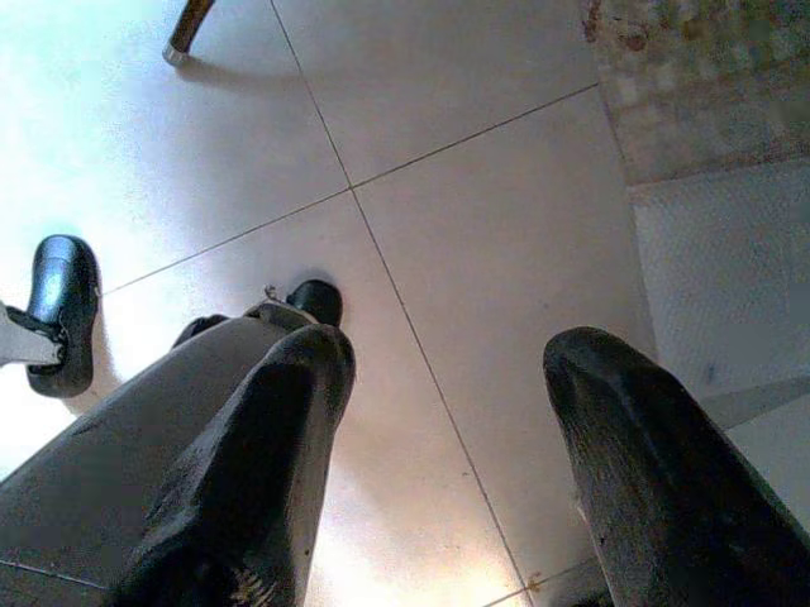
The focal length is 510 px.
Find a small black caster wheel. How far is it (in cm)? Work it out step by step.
Position in the image: (317, 297)
Edge pixels: (297, 287), (341, 312)
Size in pixels = √((341 − 297)² + (312 − 287)²) = 51 px
Real size ≈ 6.1 cm
Distance from the camera = focal length × real size ÷ size in pixels = 510 × 6.1 ÷ 51 = 61.0 cm
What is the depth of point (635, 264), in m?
0.667
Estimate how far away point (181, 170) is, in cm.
59.9
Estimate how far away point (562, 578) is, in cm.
71.5
